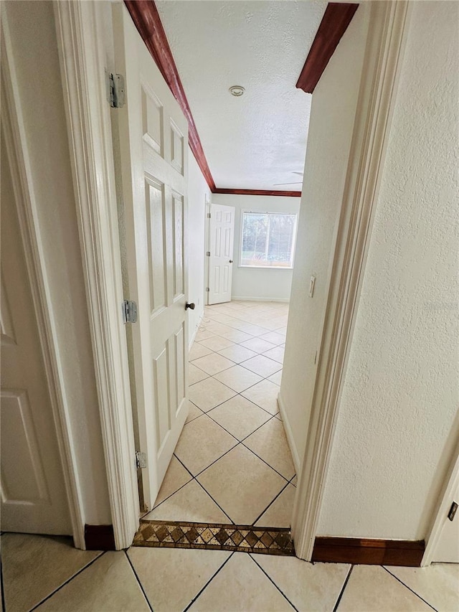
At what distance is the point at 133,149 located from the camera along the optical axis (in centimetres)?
85

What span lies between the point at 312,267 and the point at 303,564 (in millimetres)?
1393

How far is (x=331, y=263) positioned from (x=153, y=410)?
1.03m

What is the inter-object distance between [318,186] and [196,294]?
2.61 metres

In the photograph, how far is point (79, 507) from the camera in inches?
41.3

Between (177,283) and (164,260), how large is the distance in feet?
0.88

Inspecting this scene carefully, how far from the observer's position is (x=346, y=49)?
3.45 ft

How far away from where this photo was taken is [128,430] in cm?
102

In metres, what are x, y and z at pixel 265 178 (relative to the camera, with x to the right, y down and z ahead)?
(0.60, -2.15, 4.13)

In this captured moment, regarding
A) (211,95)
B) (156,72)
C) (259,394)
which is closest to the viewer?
(156,72)

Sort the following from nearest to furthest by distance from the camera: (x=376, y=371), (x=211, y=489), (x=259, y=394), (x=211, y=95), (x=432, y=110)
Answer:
1. (x=432, y=110)
2. (x=376, y=371)
3. (x=211, y=489)
4. (x=211, y=95)
5. (x=259, y=394)

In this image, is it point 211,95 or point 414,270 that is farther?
point 211,95

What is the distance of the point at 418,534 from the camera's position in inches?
42.1

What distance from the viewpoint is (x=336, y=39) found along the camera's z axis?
1.13 metres

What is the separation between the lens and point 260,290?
575cm

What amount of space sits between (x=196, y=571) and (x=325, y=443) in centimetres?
78

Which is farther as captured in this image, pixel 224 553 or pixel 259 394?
pixel 259 394

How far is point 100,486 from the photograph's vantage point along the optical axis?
1041mm

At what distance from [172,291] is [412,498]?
4.72 feet

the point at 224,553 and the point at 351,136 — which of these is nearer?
the point at 351,136

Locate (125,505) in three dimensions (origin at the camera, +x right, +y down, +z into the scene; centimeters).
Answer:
(-44, 85, 105)

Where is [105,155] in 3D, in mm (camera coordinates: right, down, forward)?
(-392, -475, 774)

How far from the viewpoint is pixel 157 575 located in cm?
101
